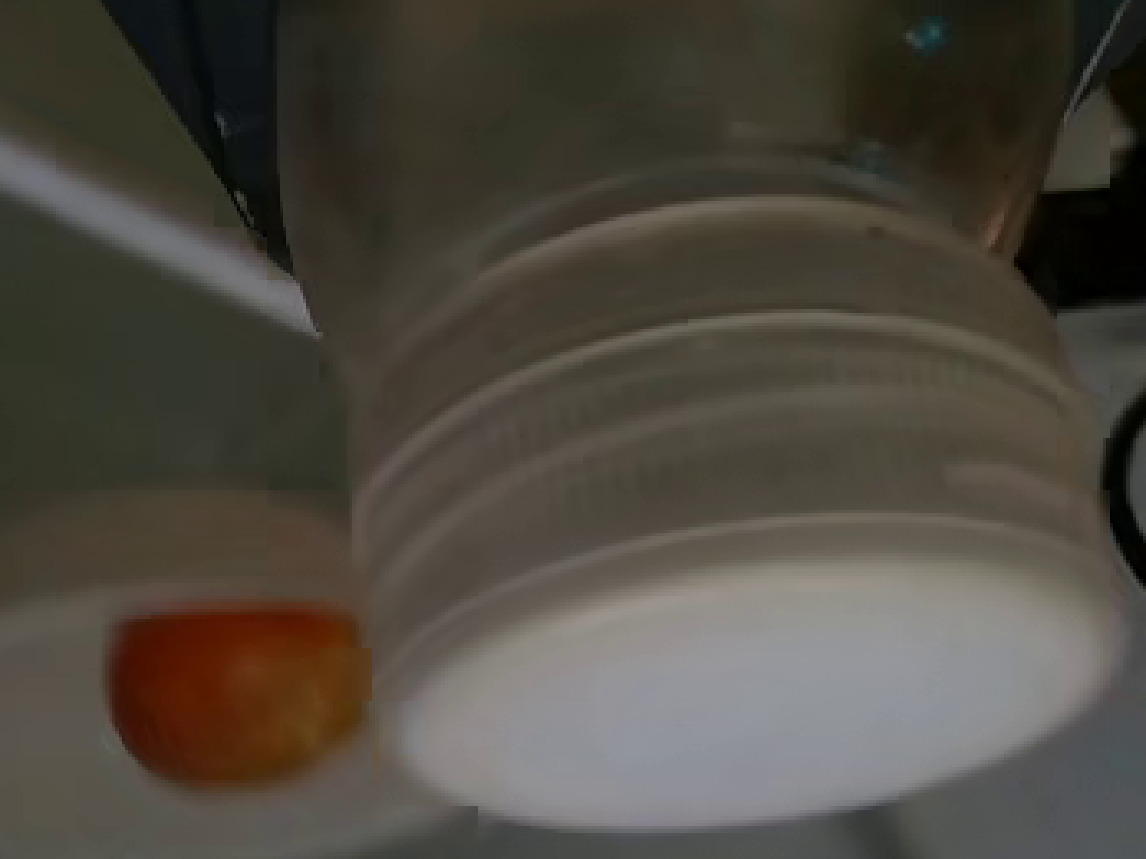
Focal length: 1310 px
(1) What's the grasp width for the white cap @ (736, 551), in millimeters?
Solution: Width-wise, the white cap @ (736, 551) comes in at 38 mm.
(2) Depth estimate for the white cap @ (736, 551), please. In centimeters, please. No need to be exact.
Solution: The camera sees the white cap @ (736, 551) at a depth of 6 cm.
